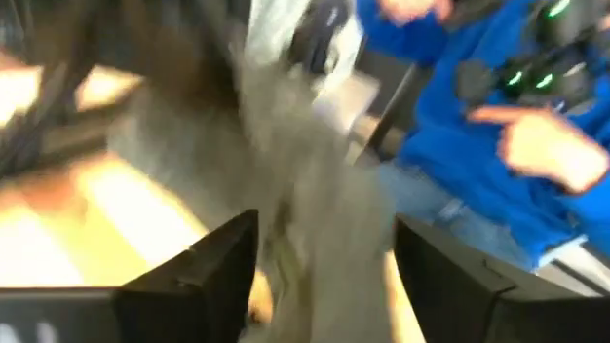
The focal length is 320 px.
If I drew a straight line from the spot at pixel (14, 273) to the spot at pixel (403, 229), how long would it be, in centimeters? Answer in JSON.
Answer: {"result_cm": 28.2}
State how much farther from the camera the spot at pixel (118, 252) is than the spot at pixel (403, 244). Measure in centimeters. Answer in JSON.
Answer: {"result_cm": 16.3}
Can you tell how far the spot at pixel (47, 124) is from the camera, in centimeters? Answer in JSON.
Answer: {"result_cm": 28.5}
Work out how far the spot at pixel (403, 229) is from the camera's viewpoint. Measure in centimeters. Answer in JSON.
Answer: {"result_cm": 9.6}
So is the spot at pixel (44, 237) further from the camera than 20 cm, would you say? Answer in JSON.
Answer: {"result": true}
